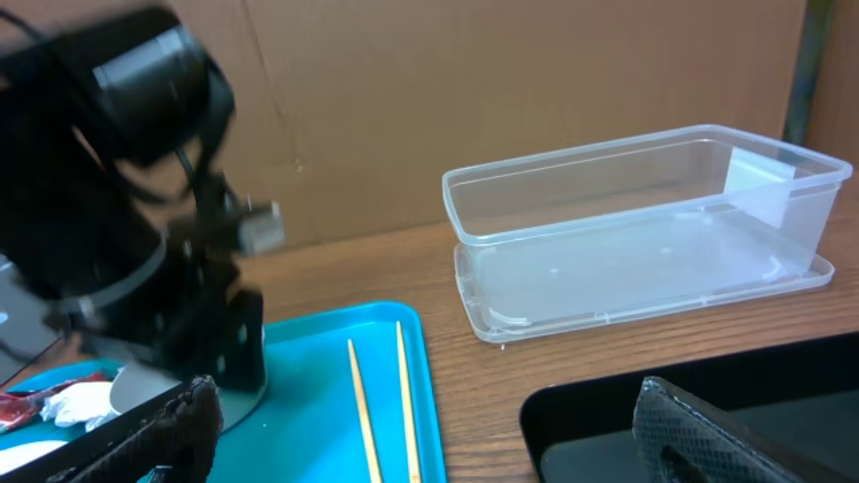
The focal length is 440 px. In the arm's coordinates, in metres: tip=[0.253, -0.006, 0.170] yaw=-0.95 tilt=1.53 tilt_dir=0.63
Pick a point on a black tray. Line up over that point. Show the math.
Black tray: pixel (785, 387)
Going straight down, the gripper lands: below the image
Offset right in the image ≈ 0.202 m
Offset up in the image ≈ 0.137 m
Image right, in the arm's axes = (cos(yaw), sin(yaw)) = (cos(-0.95), sin(-0.95)) = (0.582, -0.813)
Image up, in the arm's axes = (-sin(yaw), cos(yaw)) = (0.813, 0.582)
Move = offset right × image right + offset up × image up = 0.202 × (0.582, -0.813) + 0.137 × (0.813, 0.582) = (0.229, -0.084) m
Goal = tip + move = (0.253, -0.006) + (0.229, -0.084) = (0.482, -0.090) m
Length of the move = √(0.229² + (-0.084)²) = 0.244 m
Lined up before moving (within 0.02 m)? 0.244 ≥ 0.02, so no
